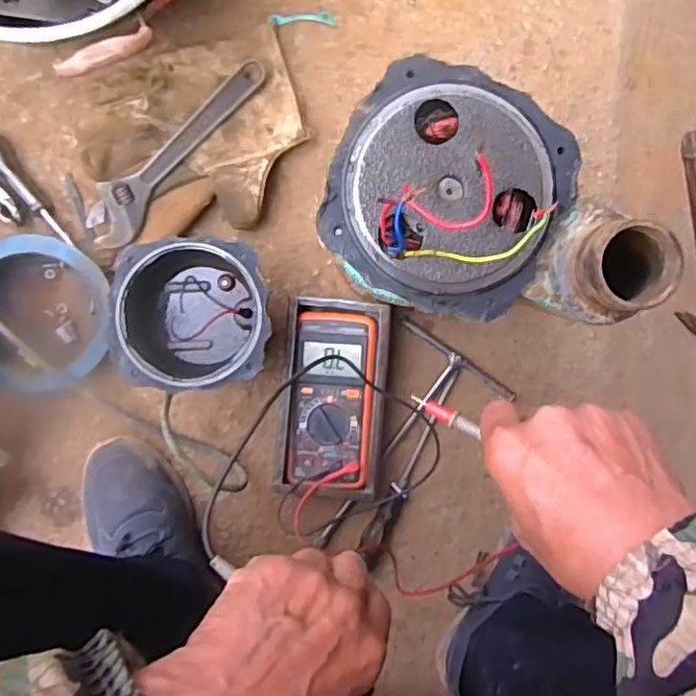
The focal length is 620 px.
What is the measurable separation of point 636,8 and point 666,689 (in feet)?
2.32

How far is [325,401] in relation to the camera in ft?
2.17

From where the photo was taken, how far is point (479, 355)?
70.0cm

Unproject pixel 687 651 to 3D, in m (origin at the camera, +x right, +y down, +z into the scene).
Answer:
(0.125, 0.111, 0.223)

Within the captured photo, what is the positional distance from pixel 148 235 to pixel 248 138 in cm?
14.6

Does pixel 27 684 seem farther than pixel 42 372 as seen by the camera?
No

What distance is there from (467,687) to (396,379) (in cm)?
31.3

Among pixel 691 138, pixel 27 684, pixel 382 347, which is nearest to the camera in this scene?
pixel 27 684

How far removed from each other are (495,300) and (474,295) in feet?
0.05

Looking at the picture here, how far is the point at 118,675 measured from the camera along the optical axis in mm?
263

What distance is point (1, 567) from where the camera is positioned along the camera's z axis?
380 millimetres

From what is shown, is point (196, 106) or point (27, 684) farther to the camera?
point (196, 106)

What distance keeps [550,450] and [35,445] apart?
60.4cm

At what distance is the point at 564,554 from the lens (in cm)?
28.0

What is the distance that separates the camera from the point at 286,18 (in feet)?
2.17

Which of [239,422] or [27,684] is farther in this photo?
[239,422]

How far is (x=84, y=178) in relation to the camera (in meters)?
0.67

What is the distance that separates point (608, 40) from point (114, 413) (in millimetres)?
689

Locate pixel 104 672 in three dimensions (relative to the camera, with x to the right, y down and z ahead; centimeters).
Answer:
(-9.7, 13.0, 26.5)

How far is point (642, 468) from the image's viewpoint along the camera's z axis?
0.932ft

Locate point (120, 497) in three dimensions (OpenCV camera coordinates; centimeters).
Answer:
(-23.1, 15.2, 66.6)

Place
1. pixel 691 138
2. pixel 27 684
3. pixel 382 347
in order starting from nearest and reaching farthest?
pixel 27 684, pixel 382 347, pixel 691 138

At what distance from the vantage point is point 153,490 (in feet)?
2.20
